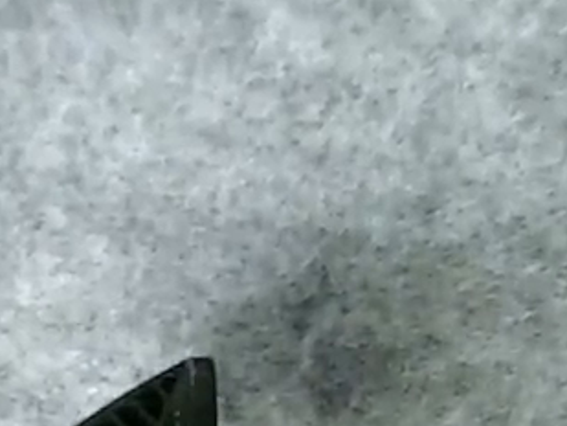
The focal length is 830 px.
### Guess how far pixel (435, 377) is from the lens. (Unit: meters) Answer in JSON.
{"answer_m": 0.142}

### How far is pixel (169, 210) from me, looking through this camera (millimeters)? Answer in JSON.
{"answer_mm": 126}

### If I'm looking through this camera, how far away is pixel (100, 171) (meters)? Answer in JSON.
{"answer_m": 0.123}

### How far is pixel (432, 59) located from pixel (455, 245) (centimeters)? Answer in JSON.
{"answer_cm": 3.0}

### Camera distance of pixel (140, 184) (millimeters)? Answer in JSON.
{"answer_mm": 125}

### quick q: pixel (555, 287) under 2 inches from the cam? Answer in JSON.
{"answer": false}

